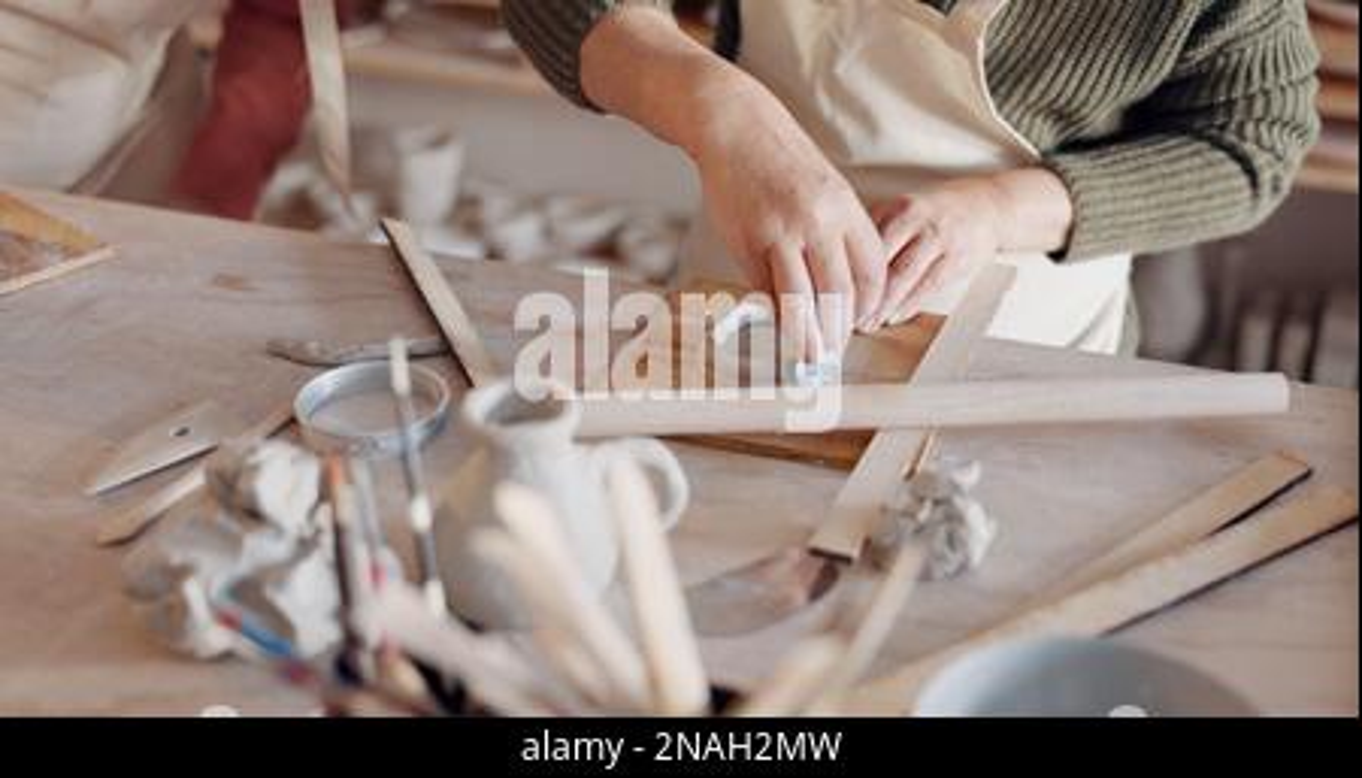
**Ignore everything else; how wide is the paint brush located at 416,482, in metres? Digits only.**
0.01

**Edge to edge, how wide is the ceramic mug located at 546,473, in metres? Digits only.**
0.13

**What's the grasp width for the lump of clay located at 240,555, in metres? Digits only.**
0.11

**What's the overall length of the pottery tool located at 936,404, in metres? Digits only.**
0.45

